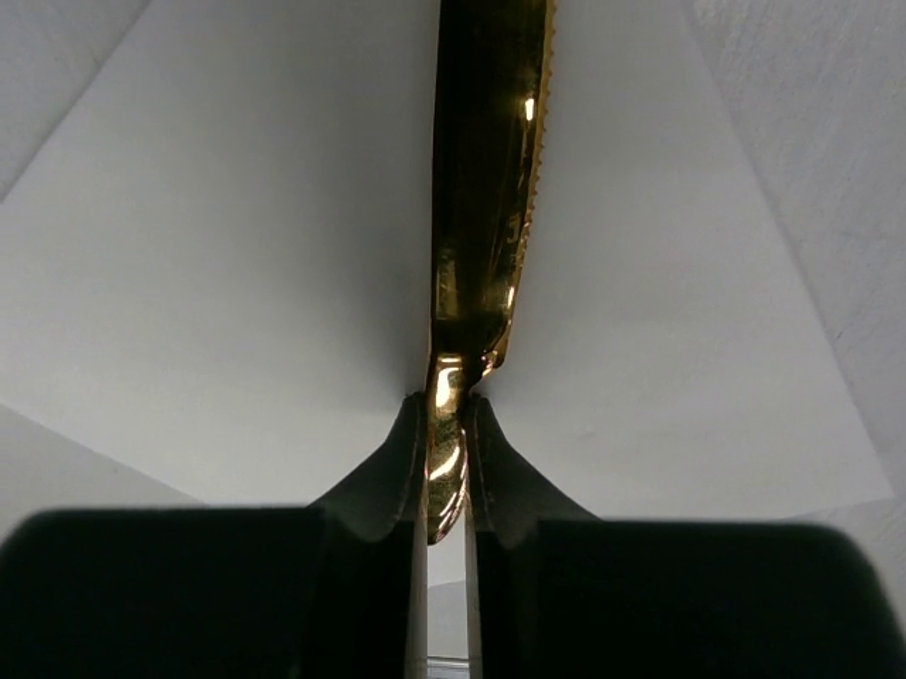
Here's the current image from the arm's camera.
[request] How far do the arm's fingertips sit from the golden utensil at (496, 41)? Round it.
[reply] approx. 9 cm
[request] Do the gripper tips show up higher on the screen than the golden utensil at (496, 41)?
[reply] no
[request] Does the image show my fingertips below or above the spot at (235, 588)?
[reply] above
